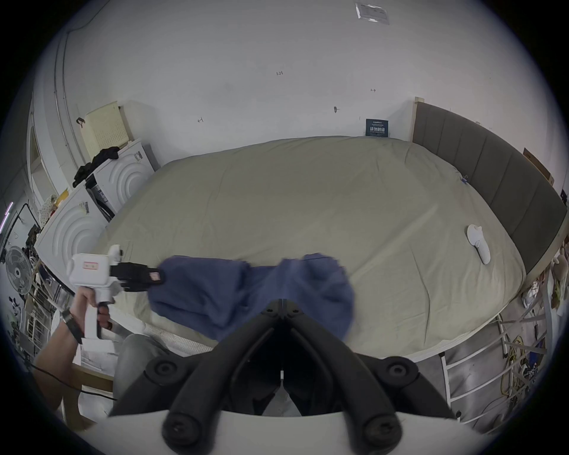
Q1. Pick the nearer of the spot at column 304, row 210 and the spot at column 378, row 336. Answer in a sentence.
A1. The spot at column 378, row 336 is closest.

Q2. When you look at this photo, can you tell me which of the two, the spot at column 253, row 154 or the spot at column 331, row 236, is positioned farther away from the camera that took it? Tell me briefly.
A2. The spot at column 253, row 154, by depth.

Q3. Distance of the spot at column 138, row 199 from the lens? [m] Answer in a sentence.
A3. The camera is 0.762 m from the spot at column 138, row 199.

Q4. How far does the camera sit from the spot at column 322, row 172? [m] Tell me briefly.
A4. Looks like 0.613 m.

Q5. The spot at column 360, row 304 is how far from the camera? [m] Answer in a sentence.
A5. That's 0.274 m.

Q6. Tell me how far it is between the spot at column 253, row 154 and the spot at column 378, row 336. [m] Tell me briefly.
A6. 0.938 m or so.

